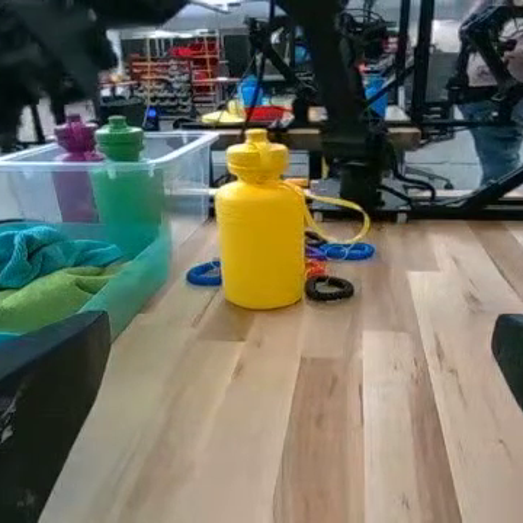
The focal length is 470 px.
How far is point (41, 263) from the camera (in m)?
0.464
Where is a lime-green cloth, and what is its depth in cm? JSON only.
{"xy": [18, 311], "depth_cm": 39.6}
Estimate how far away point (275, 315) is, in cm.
48.8
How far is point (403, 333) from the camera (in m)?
0.450
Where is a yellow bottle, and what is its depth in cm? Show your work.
Location: (259, 204)
Edges: (217, 219), (304, 219)
Size in the image = 304 − 217 = 87 px
Physical size ≈ 8.8 cm
Depth = focal length × physical size / size in the image = 470 × 8.8 / 87 = 47.5 cm
